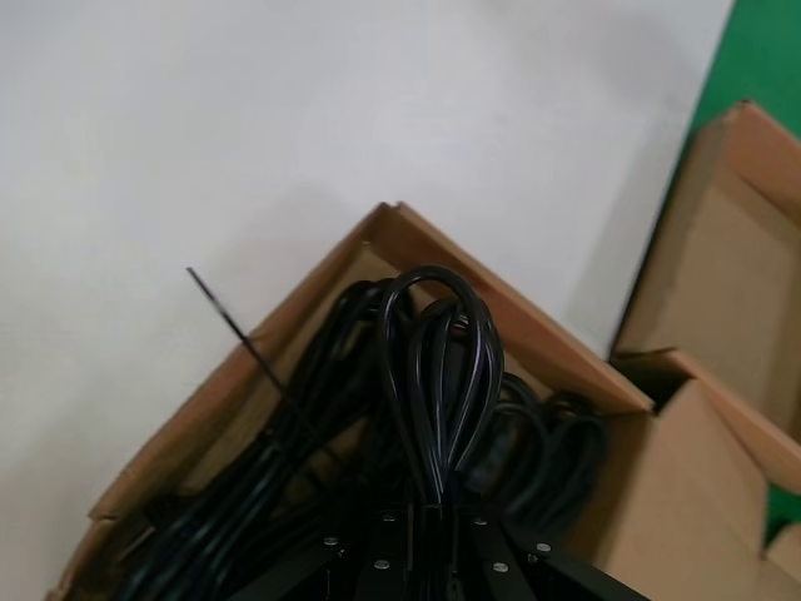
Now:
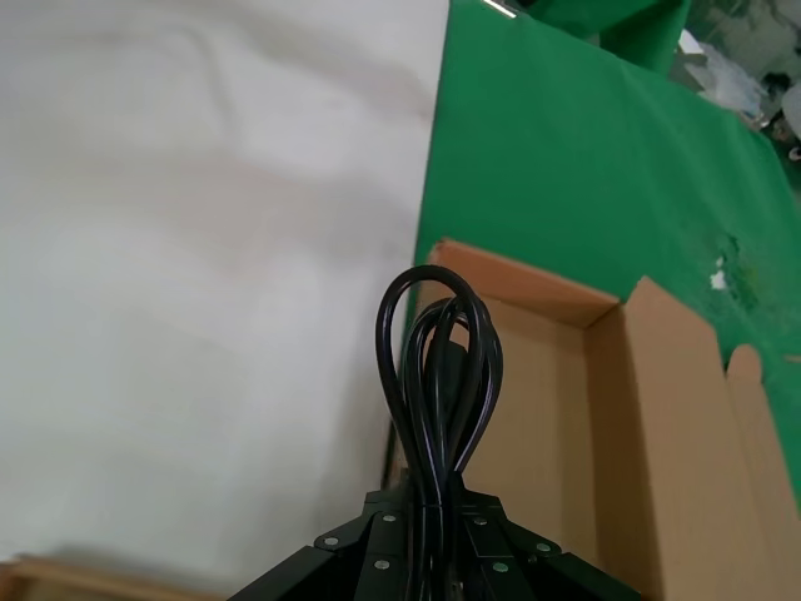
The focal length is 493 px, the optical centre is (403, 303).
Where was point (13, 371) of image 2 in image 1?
[359, 79]
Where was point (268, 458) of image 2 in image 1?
[541, 240]
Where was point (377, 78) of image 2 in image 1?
out of view
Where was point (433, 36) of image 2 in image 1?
out of view
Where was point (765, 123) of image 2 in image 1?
out of view
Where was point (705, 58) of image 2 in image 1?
out of view
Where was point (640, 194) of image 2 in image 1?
out of view
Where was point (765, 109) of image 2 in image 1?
out of view
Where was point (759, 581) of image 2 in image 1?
out of view
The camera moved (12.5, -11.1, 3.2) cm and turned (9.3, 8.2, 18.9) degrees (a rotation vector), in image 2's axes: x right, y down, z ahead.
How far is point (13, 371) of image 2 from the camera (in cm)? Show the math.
In image 1: (359, 79)
Lens distortion: small
Without the rotation = (359, 79) rotated by (-9.3, -8.2, -18.9) degrees = (235, 199)
Disparity in x = 235 - 13 = 222 px
Pixels from centre = 235 - 403 = -168 px
Depth = (focal length * move right - pixels from centre * move ahead) / disparity = (493 * 12.5 - (-168) * 3.2) / 222 = (6162.5 - (-537.6)) / 222 = 6700.1 / 222 = 30.2 cm
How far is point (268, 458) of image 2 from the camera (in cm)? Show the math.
In image 1: (541, 240)
Lens distortion: small
Without the rotation = (541, 240) rotated by (-9.3, -8.2, -18.9) degrees = (453, 291)
Disparity in x = 453 - 268 = 185 px
Pixels from centre = 453 - 403 = 50 px
Depth = (focal length * move right - pixels from centre * move ahead) / disparity = (493 * 12.5 - 50 * 3.2) / 185 = (6162.5 - 160) / 185 = 6002.5 / 185 = 32.4 cm
